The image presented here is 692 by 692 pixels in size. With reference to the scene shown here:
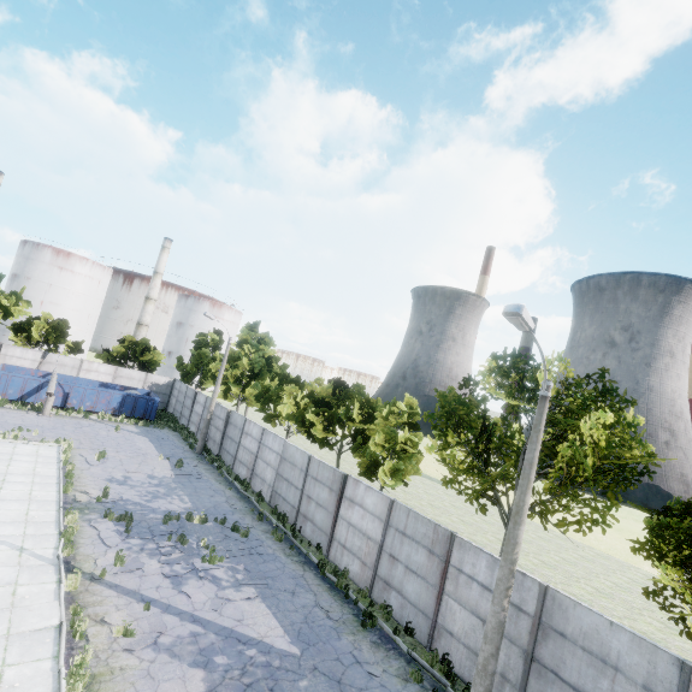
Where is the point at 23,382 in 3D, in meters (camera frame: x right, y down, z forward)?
(-24.83, 2.86, 29.01)

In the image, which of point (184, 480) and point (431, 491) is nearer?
point (184, 480)

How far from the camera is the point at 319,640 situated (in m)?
11.2

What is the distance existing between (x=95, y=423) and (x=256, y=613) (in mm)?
24349

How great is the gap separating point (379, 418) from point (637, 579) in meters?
21.0

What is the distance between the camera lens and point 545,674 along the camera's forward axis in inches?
379

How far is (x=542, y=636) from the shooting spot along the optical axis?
991 cm

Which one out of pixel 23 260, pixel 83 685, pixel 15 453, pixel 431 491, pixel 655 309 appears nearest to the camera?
pixel 83 685

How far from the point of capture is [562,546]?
94.5 feet

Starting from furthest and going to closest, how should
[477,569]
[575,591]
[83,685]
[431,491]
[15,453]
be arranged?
1. [431,491]
2. [575,591]
3. [15,453]
4. [477,569]
5. [83,685]

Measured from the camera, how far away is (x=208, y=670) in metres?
9.05

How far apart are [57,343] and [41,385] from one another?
11564 millimetres

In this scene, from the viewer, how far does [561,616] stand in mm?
9708

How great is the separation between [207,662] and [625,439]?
14.8m

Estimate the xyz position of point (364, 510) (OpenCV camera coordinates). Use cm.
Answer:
(73, 688, 1577)

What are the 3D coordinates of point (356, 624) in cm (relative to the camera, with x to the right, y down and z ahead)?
(35, 925, 1251)

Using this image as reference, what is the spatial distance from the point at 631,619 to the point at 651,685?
14367 mm

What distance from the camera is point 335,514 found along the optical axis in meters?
16.8

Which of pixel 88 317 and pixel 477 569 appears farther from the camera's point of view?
pixel 88 317

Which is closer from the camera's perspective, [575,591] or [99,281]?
[575,591]

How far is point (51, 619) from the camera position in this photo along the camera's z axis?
30.3ft

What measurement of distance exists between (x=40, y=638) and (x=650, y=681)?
1373 cm

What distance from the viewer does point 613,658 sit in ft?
28.7
